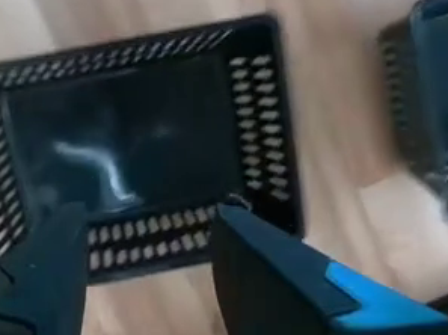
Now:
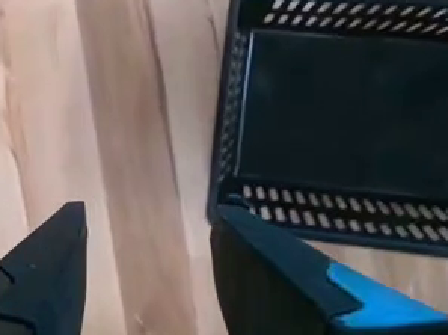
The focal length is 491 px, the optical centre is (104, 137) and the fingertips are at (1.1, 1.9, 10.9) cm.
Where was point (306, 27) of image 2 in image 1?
[47, 80]
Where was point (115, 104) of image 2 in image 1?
out of view
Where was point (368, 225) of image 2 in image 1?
[162, 245]
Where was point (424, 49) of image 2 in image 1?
[158, 70]
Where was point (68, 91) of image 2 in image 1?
out of view
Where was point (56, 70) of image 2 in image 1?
out of view
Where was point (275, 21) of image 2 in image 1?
[15, 85]
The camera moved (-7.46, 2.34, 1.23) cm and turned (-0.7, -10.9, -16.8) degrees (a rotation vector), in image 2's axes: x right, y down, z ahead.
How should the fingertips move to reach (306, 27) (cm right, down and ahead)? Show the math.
Same point in image 1: (47, 80)
Lens distortion: small
With the camera's turn undone = (47, 80) rotated by (0.7, 10.9, 16.8) degrees = (159, 74)
Parallax in x = 159 − 306 = -147 px
Pixels from centre = 159 − 104 = 55 px
Depth = (focal length × move right − pixels from centre × move ahead) / parallax = (491 × (-7.46) − 55 × 1.23) / (-147) = (-3662.86 − 67.65) / (-147) = -3730.51 / (-147) = 25.4 cm
Right of the camera ≈ 10.6 cm
Down from the camera ≈ -5.7 cm
From the fingertips = (right, down, depth) − fingertips = (10.6, -5.7, 25.4) − (1.1, 1.9, 10.9) = (9.5, -7.6, 14.5) cm
If I closed now, would that point be between the fingertips? no
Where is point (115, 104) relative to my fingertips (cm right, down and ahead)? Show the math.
Same point in image 1: out of view, so can't triangulate
Depth ≈ 28.5 cm
Right of the camera = (x − centre x) × depth / focal length = (115 − 104) × 28.5 / 491 = 0.6 cm
Down from the camera = (y − centre y) × depth / focal length = (104 − 137) × 28.5 / 491 = -1.9 cm
From the fingertips = (right, down, depth) − fingertips = (0.6, -1.9, 28.5) − (1.1, 1.9, 10.9) = (-0.5, -3.8, 17.6) cm
If I closed now, would that point be between the fingertips? no
